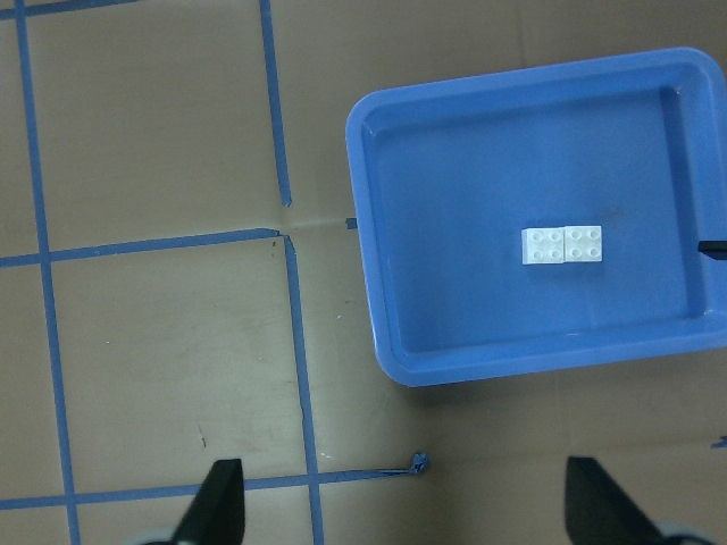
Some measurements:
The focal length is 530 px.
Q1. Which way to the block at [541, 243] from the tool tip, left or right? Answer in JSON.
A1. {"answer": "right"}

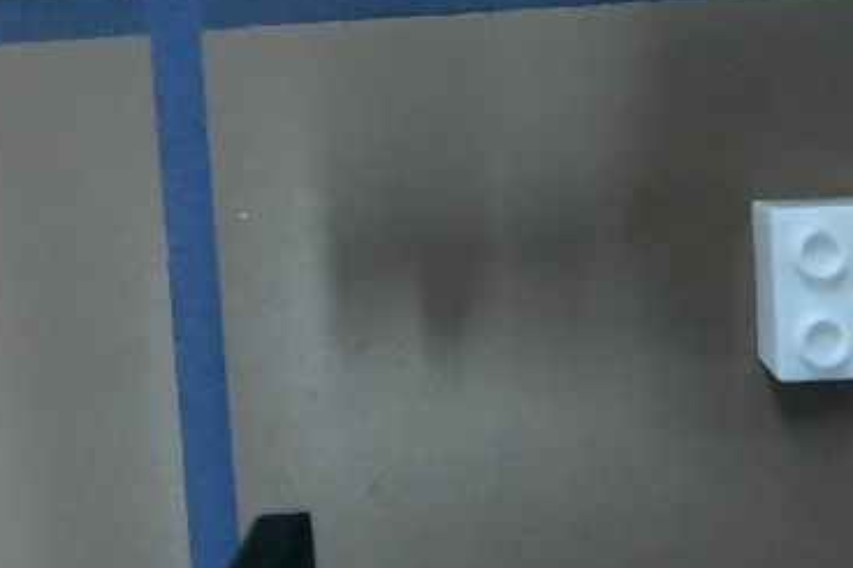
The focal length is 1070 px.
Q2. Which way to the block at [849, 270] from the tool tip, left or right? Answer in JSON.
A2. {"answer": "right"}

